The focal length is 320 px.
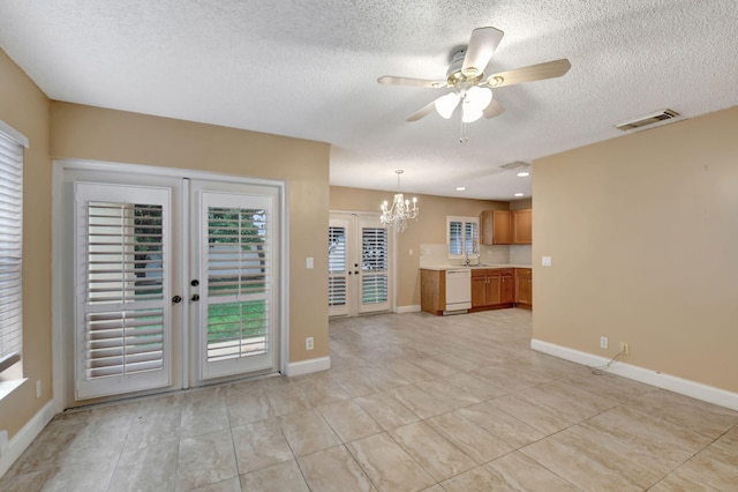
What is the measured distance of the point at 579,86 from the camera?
2.35 m

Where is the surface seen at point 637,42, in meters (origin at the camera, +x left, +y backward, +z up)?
(-1.53, -1.85, 1.16)

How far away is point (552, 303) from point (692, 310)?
1.32 meters

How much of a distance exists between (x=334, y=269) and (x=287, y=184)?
2.84 meters

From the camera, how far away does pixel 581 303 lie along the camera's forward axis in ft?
12.5

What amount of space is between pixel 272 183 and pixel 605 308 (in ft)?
12.7

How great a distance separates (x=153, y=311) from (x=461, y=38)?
3211 mm

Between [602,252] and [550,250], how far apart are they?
610 millimetres

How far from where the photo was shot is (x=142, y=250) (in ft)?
9.39

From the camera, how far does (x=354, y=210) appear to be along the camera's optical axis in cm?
620

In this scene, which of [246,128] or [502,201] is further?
[502,201]

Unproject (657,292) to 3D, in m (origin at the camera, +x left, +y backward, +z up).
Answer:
(-2.83, -3.16, -0.46)

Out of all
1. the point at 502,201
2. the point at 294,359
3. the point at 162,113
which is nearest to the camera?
the point at 162,113

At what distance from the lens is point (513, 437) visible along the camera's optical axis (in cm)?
229

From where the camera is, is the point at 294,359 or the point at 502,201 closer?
the point at 294,359

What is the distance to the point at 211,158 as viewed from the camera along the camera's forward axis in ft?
10.1

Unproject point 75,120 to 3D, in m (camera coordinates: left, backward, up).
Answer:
(2.39, -2.63, 1.02)

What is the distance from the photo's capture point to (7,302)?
6.63ft

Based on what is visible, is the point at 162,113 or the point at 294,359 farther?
the point at 294,359

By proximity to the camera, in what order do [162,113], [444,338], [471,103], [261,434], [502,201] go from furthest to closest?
[502,201] > [444,338] > [162,113] > [261,434] > [471,103]

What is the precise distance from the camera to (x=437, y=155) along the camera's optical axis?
161 inches

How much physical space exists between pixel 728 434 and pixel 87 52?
499 cm

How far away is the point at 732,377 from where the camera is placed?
2.71 meters
